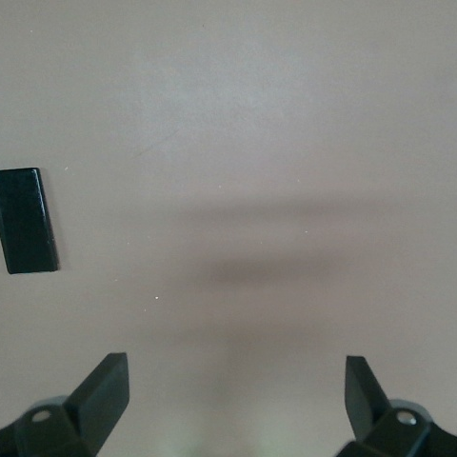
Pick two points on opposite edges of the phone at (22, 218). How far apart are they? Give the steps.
Physical size ≈ 15.5 cm
Edges: (12, 169), (33, 271)
Size in the image = √((33 - 12)² + (271 - 169)²) = 104 px
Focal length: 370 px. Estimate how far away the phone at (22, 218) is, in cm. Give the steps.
Depth = focal length × physical size / size in the image = 370 × 15.5 / 104 = 55.1 cm
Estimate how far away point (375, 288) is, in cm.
59.5
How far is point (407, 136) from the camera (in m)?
0.542
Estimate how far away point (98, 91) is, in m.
0.512
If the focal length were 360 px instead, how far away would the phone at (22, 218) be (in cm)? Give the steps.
Depth = focal length × physical size / size in the image = 360 × 15.5 / 104 = 53.7 cm
